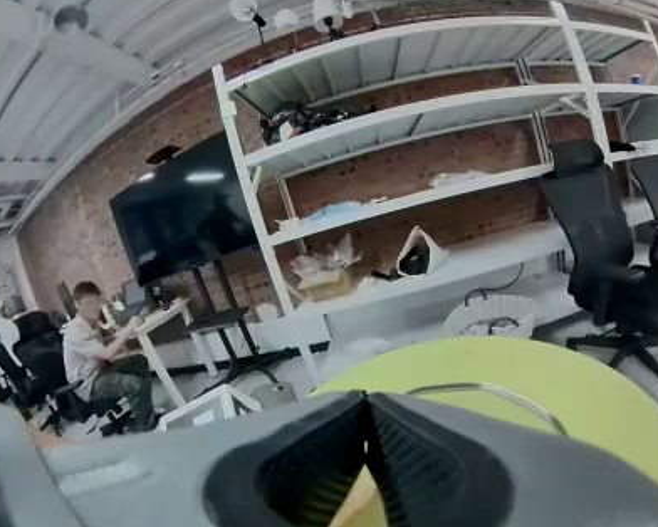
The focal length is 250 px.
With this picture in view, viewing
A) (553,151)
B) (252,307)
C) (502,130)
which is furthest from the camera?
(252,307)

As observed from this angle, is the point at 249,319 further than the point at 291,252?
Yes

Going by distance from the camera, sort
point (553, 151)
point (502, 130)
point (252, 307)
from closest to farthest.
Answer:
point (553, 151) < point (502, 130) < point (252, 307)

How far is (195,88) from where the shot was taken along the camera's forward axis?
1.873m

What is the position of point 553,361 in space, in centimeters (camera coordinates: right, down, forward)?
(37.5, 16.9, 31.7)

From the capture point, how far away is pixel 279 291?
1390 mm

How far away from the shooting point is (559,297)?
1302 mm

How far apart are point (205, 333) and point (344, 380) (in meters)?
2.162

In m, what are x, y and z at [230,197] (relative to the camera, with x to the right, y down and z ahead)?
(-0.602, -0.402, 1.506)

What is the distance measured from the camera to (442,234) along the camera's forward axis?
1.819 meters

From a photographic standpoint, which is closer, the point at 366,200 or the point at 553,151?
the point at 553,151

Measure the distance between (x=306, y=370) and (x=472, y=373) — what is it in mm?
1719

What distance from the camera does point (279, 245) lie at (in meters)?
2.000

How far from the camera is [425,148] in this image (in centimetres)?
170.5

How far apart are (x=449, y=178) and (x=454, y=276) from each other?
0.535 metres

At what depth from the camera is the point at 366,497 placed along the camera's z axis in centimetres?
25.4

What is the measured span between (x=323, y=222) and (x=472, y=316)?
37.99 inches

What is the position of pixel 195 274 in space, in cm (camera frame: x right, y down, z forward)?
(-101.2, 7.9, 185.0)

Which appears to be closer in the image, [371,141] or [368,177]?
[371,141]

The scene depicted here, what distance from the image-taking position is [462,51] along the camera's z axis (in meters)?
1.221

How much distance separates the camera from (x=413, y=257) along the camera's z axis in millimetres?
1457

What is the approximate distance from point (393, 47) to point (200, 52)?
1617 millimetres

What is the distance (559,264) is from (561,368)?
2.029 metres
